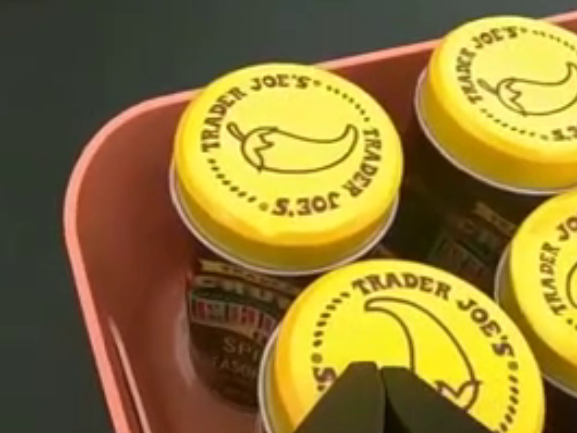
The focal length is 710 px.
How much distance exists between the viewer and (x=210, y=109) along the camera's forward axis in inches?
5.92

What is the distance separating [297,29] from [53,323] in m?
0.17

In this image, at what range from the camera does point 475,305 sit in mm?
127

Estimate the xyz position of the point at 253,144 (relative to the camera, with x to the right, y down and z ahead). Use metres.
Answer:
(-0.007, -0.014, 0.146)

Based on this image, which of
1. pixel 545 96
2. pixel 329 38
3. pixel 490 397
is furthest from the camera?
pixel 329 38

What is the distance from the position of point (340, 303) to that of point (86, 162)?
83 mm

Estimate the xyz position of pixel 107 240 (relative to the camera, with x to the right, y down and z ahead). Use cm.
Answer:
(-4.7, 0.6, 18.6)

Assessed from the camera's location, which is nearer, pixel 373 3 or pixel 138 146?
pixel 138 146

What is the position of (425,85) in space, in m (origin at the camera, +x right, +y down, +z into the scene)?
(0.032, -0.030, 0.167)

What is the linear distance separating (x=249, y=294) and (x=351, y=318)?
1.50 inches

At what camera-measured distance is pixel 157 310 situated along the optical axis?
0.22 metres

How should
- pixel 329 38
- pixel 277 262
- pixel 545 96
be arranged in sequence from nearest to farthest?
pixel 277 262
pixel 545 96
pixel 329 38

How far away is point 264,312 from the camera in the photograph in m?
0.16

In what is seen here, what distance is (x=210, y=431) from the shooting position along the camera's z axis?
0.715 feet

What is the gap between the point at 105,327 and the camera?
0.16 metres

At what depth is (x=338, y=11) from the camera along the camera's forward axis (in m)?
0.33

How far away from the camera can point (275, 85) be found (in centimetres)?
15.6

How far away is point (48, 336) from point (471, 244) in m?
0.14

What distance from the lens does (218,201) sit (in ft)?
0.46

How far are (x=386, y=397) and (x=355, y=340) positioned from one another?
3.3 centimetres

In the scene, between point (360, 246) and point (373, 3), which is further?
point (373, 3)

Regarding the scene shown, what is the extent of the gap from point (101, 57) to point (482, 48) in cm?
18.2

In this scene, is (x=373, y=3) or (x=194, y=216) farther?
(x=373, y=3)
